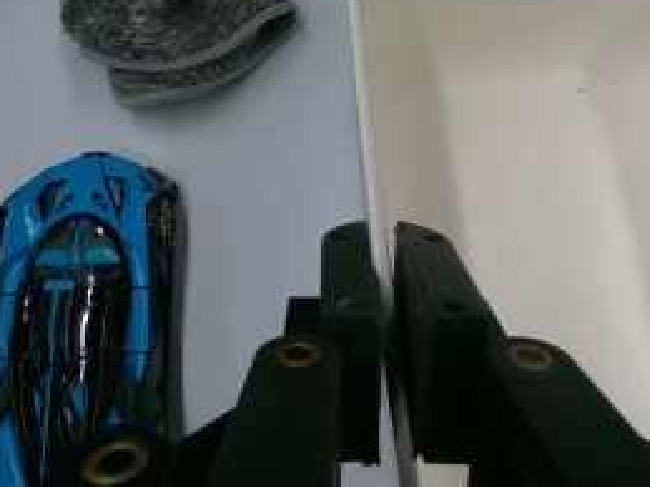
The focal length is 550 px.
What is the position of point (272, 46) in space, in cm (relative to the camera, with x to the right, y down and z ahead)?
(-2.5, -9.5, 25.9)

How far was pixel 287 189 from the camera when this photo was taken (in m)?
0.245

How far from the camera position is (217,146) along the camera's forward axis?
0.825 ft

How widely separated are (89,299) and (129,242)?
2.7cm

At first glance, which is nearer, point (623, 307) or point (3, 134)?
point (623, 307)

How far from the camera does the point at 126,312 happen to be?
0.210m

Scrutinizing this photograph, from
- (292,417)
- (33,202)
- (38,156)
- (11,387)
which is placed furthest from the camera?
(38,156)

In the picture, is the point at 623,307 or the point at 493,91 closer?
the point at 623,307

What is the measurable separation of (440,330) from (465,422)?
1.4cm

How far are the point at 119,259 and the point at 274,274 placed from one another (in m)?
0.063

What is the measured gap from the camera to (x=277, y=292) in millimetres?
234

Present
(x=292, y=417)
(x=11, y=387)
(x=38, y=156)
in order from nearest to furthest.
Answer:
(x=292, y=417)
(x=11, y=387)
(x=38, y=156)

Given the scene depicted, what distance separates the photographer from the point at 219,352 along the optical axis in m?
0.229

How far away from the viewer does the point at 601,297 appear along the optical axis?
0.707ft

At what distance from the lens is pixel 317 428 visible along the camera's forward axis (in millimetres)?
59

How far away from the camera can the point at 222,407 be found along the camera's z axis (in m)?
0.224

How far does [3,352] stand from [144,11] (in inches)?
5.53

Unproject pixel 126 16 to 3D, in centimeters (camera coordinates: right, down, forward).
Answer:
(-7.7, -8.8, 20.9)

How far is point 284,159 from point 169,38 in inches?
2.77

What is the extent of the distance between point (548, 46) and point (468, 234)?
92mm

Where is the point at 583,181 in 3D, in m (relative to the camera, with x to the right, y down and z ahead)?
(0.109, -0.026, 0.228)

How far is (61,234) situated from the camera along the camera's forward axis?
8.64 inches

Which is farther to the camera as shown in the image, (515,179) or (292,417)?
(515,179)
